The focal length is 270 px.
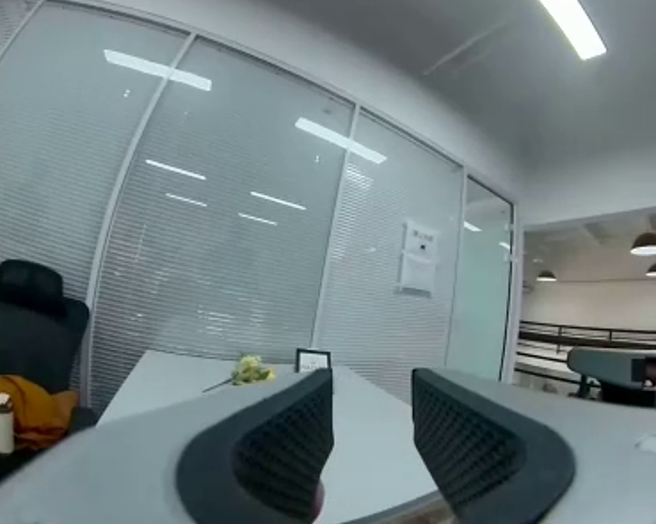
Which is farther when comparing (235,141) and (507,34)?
(507,34)

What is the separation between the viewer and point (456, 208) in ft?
6.587

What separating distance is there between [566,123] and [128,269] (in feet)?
12.904

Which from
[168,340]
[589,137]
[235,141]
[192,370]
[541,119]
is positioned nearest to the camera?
[192,370]

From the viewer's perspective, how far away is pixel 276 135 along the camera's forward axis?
4.622 ft

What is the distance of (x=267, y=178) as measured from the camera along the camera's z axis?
1.389 m

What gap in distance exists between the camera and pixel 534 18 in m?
1.252

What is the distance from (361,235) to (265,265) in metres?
0.602

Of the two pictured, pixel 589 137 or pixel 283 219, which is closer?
pixel 283 219

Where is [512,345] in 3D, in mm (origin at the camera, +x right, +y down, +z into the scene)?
(1830, 886, 2276)

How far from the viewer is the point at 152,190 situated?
3.797 feet

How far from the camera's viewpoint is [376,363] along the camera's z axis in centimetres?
162.2

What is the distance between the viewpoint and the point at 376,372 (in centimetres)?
161.9

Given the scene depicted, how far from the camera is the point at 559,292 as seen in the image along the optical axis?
12.952 ft

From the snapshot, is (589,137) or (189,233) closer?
(189,233)

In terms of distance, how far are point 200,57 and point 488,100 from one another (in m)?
2.663

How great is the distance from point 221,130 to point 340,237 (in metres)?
0.872

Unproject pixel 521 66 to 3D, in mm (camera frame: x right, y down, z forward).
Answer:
(1734, -1817, 1709)

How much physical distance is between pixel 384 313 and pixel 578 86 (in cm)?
284.6

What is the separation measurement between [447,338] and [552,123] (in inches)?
105.08

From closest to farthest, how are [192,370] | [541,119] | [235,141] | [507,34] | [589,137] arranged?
[192,370] < [235,141] < [507,34] < [589,137] < [541,119]

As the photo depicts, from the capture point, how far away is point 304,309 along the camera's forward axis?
1.455 m

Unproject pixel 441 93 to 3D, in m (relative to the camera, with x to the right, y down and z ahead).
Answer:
(1.002, -1.553, 2.034)
